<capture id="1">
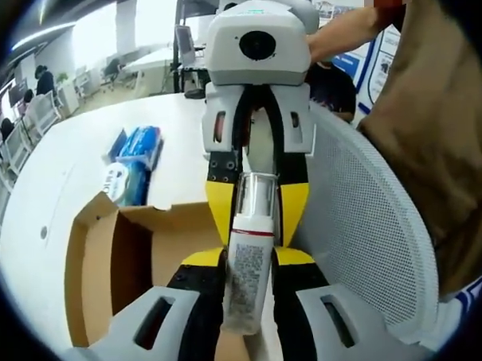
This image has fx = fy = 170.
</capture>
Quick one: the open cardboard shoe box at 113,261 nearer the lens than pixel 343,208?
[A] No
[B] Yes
B
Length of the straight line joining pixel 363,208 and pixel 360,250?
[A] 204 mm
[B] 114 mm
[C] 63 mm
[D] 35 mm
C
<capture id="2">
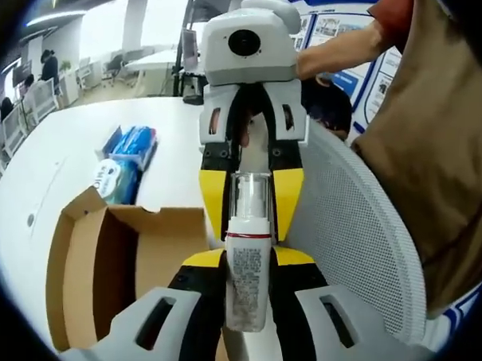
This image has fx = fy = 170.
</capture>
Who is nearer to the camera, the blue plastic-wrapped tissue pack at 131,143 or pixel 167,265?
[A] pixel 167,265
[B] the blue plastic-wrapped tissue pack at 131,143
A
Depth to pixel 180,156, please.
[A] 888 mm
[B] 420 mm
B
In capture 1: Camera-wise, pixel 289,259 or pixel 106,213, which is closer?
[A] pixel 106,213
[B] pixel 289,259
B
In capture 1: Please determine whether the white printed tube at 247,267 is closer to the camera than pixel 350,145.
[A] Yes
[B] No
A
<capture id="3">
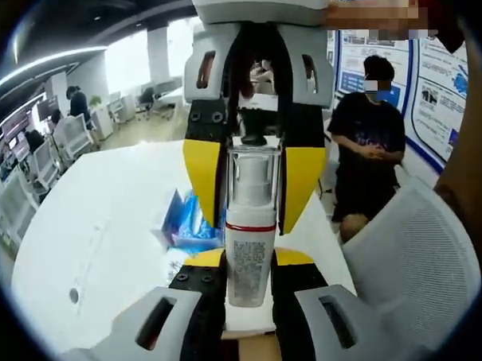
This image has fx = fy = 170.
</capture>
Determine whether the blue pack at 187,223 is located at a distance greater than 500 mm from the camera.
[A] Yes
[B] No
B
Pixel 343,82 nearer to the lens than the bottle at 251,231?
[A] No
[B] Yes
A
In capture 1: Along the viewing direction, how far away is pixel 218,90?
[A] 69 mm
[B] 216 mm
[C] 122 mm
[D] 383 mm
C
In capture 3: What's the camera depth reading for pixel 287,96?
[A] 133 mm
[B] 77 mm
B
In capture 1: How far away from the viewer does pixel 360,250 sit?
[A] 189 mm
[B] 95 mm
A
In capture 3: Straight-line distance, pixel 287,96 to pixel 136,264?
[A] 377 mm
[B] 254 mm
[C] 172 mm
A
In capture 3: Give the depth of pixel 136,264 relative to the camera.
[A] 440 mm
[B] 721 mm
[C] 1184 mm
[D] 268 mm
D
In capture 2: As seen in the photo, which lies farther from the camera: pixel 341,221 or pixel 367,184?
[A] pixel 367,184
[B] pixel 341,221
B
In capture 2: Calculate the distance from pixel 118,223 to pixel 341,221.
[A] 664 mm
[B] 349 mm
B
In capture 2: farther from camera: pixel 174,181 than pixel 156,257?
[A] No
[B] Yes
B
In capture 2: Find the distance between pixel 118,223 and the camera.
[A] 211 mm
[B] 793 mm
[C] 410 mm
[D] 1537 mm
A
